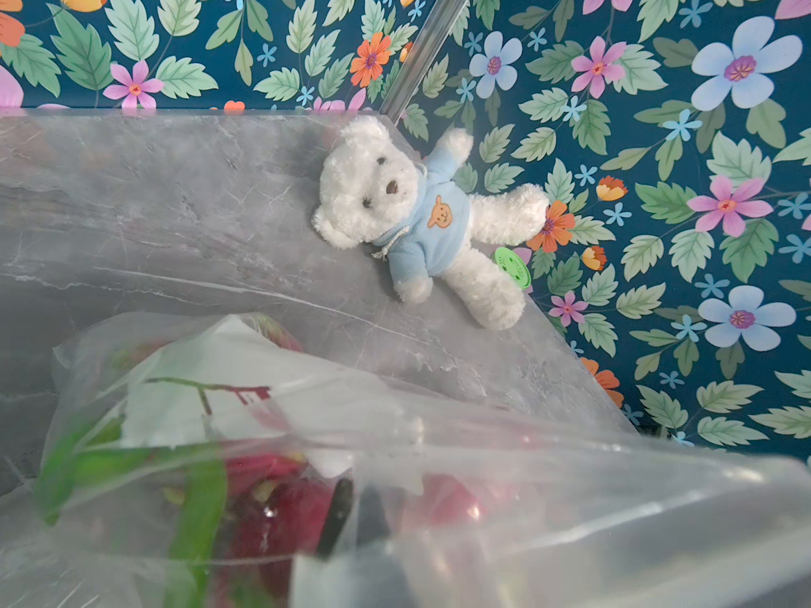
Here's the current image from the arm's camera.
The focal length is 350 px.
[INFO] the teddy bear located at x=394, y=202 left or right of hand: right
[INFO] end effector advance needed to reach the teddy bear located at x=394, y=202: 0.33 m
